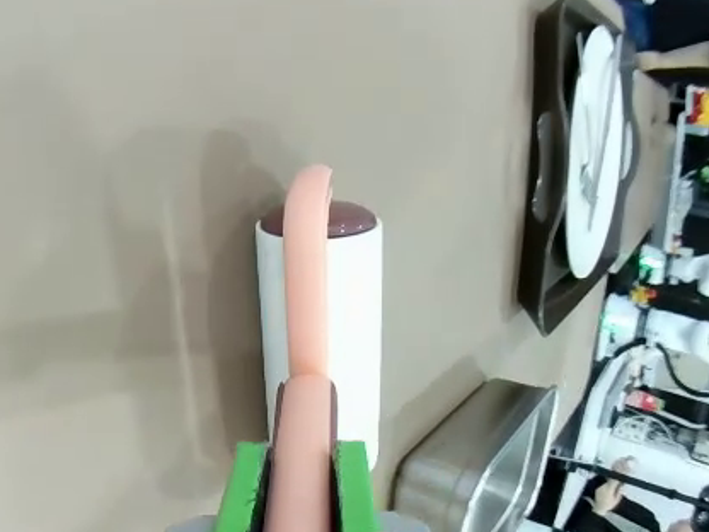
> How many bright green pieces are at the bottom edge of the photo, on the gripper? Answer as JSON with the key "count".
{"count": 2}
> Is the camera more than 70 mm away from the surface at (307, 370)? Format: JSON
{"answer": true}
> Of the spot at (319, 323) and the surface at (234, 372), which has the smaller depth? Format: JSON
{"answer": "spot at (319, 323)"}
> In terms of distance from the camera, does the surface at (467, 396) exceed the surface at (167, 299)? Format: JSON
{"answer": true}
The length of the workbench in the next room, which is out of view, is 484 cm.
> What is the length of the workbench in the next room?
484 cm
> what is distance between the spot at (319, 323) and the surface at (467, 396)
Report lengths in millimetres. A rough figure will do. Format: JSON
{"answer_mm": 299}
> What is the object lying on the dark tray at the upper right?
A white plate
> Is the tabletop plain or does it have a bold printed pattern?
The tabletop is a plain beige with no bold printed pattern.
